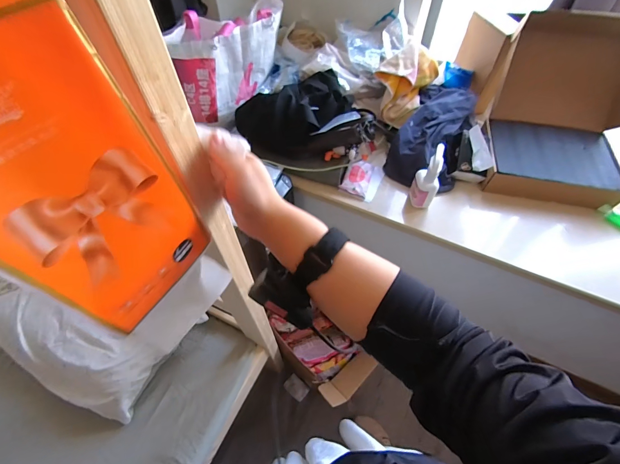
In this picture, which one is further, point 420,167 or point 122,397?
point 420,167

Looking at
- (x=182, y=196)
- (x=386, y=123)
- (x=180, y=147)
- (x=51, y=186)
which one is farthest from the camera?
(x=386, y=123)

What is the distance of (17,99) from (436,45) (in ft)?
5.215

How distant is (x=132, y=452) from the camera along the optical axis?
0.733 meters

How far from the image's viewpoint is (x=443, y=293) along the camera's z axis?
102.4 centimetres

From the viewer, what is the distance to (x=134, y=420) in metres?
0.768

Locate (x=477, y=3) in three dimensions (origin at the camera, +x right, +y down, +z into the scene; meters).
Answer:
(0.626, -0.856, 1.164)

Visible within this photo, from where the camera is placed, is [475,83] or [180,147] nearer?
[180,147]

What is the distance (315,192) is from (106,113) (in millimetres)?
772

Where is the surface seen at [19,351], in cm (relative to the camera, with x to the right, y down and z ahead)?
(-75.7, 31.1, 81.2)

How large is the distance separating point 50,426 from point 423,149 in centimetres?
123.5

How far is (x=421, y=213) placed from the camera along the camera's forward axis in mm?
868

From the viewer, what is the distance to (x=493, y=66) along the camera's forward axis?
100.3cm

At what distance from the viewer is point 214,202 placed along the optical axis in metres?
0.358

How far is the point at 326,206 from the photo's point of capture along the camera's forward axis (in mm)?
945

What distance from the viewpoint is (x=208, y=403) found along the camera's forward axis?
2.578 feet

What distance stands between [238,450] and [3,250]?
3.852 ft

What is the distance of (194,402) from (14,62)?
83.2 centimetres

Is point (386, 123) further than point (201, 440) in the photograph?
Yes

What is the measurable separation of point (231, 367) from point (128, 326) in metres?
0.627

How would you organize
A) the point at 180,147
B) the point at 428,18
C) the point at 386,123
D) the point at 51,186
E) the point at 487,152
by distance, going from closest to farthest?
the point at 51,186 → the point at 180,147 → the point at 487,152 → the point at 386,123 → the point at 428,18

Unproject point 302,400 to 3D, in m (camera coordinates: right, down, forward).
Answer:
(-0.026, 0.617, 1.138)

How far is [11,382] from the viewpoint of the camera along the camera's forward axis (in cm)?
82.5
